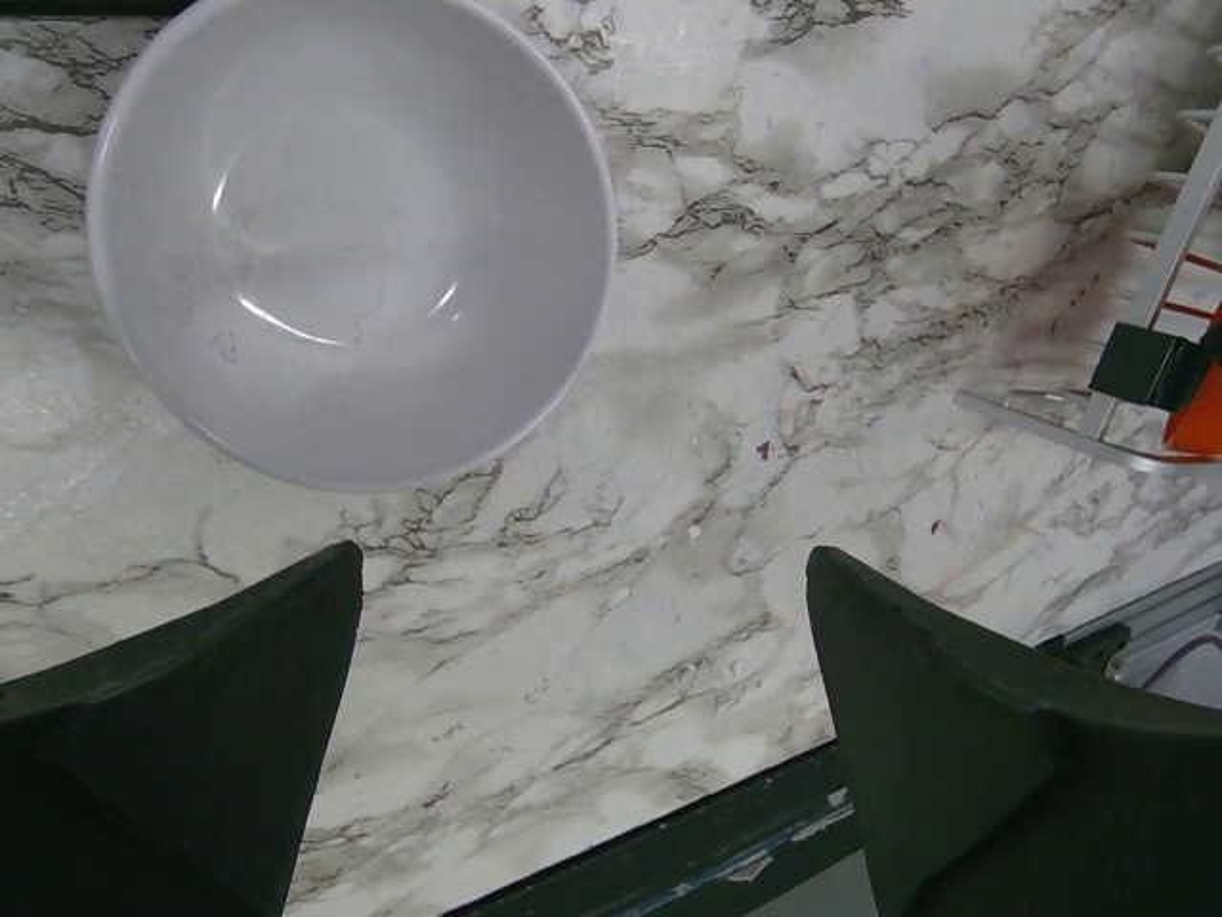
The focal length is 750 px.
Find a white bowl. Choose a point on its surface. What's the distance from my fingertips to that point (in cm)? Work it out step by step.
Where the fingertips would meet: at (583, 563), depth ≈ 14.9 cm
White bowl: at (354, 230), depth ≈ 20.0 cm
Forward = object depth - fingertip depth = 20.0 - 14.9 = 5.1 cm
Right of the fingertips ≈ -6.4 cm
Down from the fingertips ≈ -8.3 cm
Total distance = √(forward² + right² + down²) = √(5.1² + (-6.4)² + (-8.3)²) = 11.7 cm
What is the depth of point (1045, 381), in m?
0.409
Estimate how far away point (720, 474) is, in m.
0.314
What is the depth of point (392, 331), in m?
0.210
